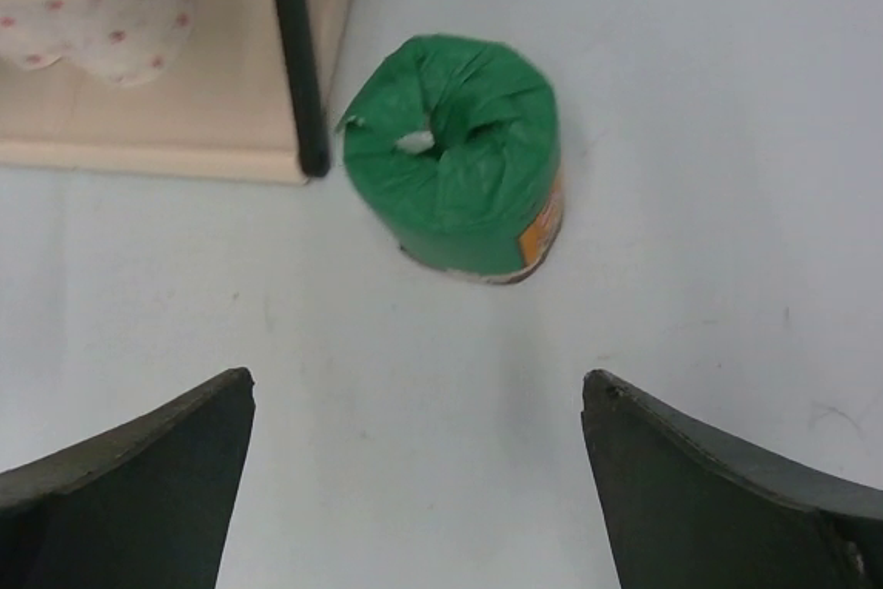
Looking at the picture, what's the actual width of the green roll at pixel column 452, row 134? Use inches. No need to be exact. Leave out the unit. 4
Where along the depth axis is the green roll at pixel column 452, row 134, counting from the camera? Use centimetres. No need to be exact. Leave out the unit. 29
